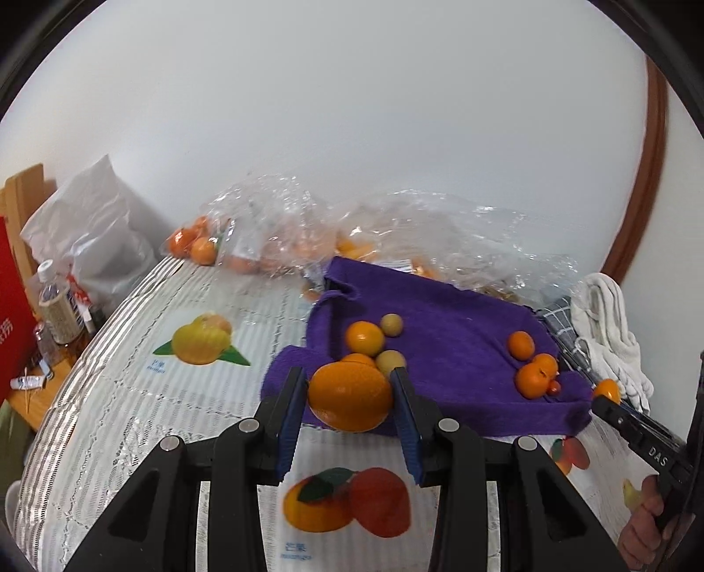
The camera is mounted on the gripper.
how far away is the smooth orange mango near (x=350, y=396) from the camera in this shot
1) 15.6 centimeters 2) 10.1 centimeters
Answer: 2) 10.1 centimeters
Which is nearer to us in this shot, the point at (x=431, y=372) or the point at (x=411, y=84)?
1) the point at (x=431, y=372) 2) the point at (x=411, y=84)
Answer: 1) the point at (x=431, y=372)
What depth would a depth sensor at the camera report for the point at (x=159, y=265)?
1) 63.1 centimeters 2) 42.8 centimeters 3) 29.0 centimeters
Answer: 3) 29.0 centimeters
For this image, is the camera closer to the point at (x=482, y=387) or not, when compared with the point at (x=533, y=155)?
1) Yes 2) No
Answer: 1) Yes
How far off is the point at (x=489, y=251) from whoever took this picture?
1) 39.8 centimeters 2) 28.4 centimeters 3) 20.3 centimeters
Answer: 1) 39.8 centimeters
I'd like to know the distance between the point at (x=411, y=84) and the smooth orange mango near (x=350, y=396).
1) 19.8 centimeters 2) 191.6 centimeters 3) 90.0 centimeters 4) 42.3 centimeters
Answer: 4) 42.3 centimeters
What distance is there between the point at (x=159, y=265) and the point at (x=431, y=372)?
1) 25.1 centimeters 2) 35.4 centimeters
Answer: 2) 35.4 centimeters
Would the point at (x=268, y=278) be more than 10 centimeters from the camera in this shot?
1) No 2) Yes
Answer: 2) Yes
